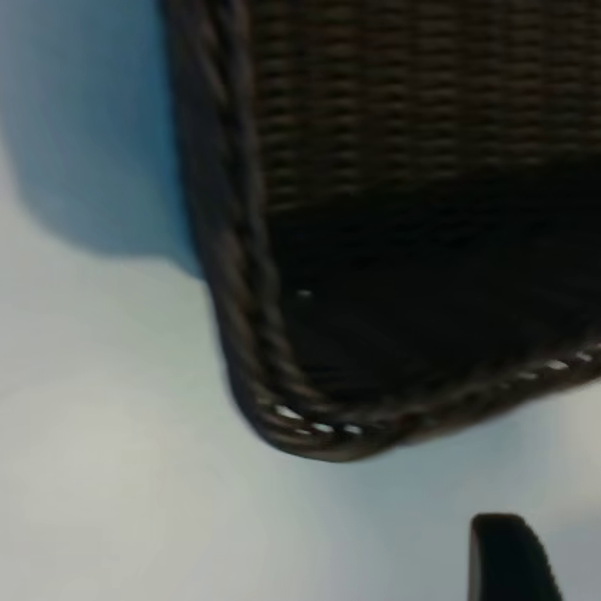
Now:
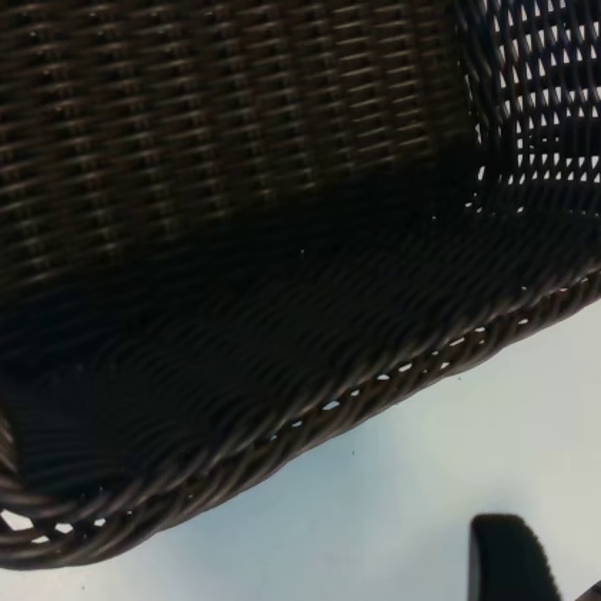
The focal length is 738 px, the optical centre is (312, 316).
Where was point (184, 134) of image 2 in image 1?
[434, 92]
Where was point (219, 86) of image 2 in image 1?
[475, 49]
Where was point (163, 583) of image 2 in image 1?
[331, 505]
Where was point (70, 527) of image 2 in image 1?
[329, 428]
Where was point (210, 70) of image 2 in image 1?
[474, 33]
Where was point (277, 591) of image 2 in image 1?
[422, 538]
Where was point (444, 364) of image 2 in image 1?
out of view
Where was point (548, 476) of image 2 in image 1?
out of view
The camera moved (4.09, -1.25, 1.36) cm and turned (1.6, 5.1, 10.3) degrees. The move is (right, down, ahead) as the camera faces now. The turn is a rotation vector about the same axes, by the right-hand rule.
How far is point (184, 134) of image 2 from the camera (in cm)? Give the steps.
Same point in image 1: (434, 92)
Lens distortion: small
Corrected for the turn = (434, 92) rotated by (-1.6, -5.1, -10.3) degrees = (328, 104)
Parallax in x = 328 − 184 = 144 px
Pixels from centre = 328 − 312 = 16 px
Depth = (focal length × move right − pixels from centre × move ahead) / parallax = (738 × 4.09 − 16 × 1.36) / 144 = (3018.42 − 21.76) / 144 = 2996.66 / 144 = 20.8 cm
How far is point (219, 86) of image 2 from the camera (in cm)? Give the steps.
Same point in image 1: (475, 49)
Lens distortion: small
Corrected for the turn = (475, 49) rotated by (-1.6, -5.1, -10.3) degrees = (359, 57)
Parallax in x = 359 − 219 = 140 px
Pixels from centre = 359 − 312 = 47 px
Depth = (focal length × move right − pixels from centre × move ahead) / parallax = (738 × 4.09 − 47 × 1.36) / 140 = (3018.42 − 63.92) / 140 = 2954.5 / 140 = 21.1 cm
